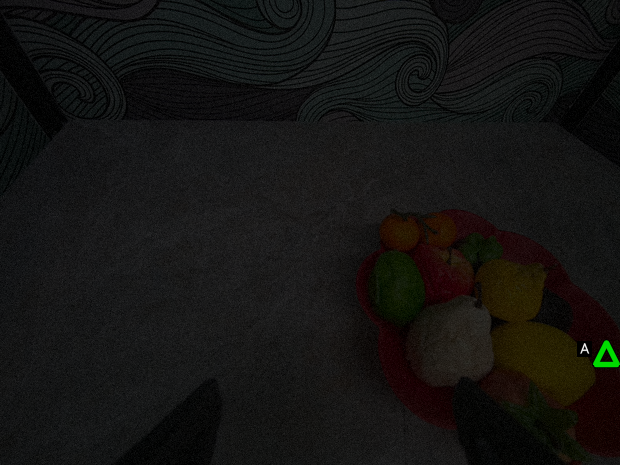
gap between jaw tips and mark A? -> 302 millimetres
